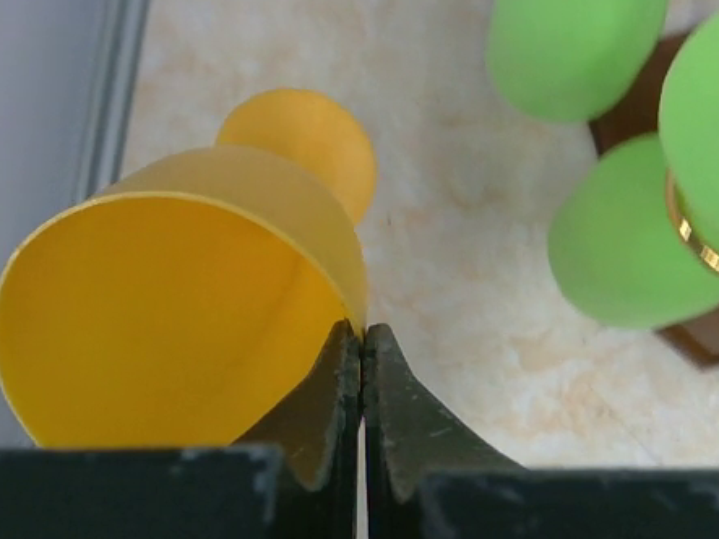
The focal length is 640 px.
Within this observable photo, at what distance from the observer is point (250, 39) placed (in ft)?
1.553

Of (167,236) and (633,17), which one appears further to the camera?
(633,17)

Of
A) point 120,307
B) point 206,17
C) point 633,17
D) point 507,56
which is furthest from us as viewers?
point 206,17

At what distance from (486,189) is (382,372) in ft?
1.139

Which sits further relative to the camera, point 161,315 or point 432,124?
point 432,124

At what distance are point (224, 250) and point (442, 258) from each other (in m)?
0.260

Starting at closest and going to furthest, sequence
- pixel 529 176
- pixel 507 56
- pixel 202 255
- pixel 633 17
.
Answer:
pixel 202 255 → pixel 633 17 → pixel 507 56 → pixel 529 176

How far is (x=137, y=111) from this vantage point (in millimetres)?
489

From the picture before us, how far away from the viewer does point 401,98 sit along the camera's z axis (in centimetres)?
45.2

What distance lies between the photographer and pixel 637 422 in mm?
418

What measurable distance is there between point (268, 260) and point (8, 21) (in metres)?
0.364

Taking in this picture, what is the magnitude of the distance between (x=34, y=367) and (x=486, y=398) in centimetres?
33.4

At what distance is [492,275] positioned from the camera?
43.7 cm

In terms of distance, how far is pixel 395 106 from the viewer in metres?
0.453

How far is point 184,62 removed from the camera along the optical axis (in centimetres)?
48.2

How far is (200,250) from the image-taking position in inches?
7.86

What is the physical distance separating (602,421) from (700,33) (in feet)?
1.043

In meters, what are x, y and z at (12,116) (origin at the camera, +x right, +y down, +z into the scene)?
(-0.256, -0.113, 0.462)

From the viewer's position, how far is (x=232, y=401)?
186 millimetres

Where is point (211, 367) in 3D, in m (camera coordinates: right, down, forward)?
(-0.045, 0.030, 0.192)

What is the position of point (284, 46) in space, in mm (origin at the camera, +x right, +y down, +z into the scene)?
(-56, -166, 468)

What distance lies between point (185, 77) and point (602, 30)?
0.329 meters

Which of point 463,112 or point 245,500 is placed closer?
point 245,500
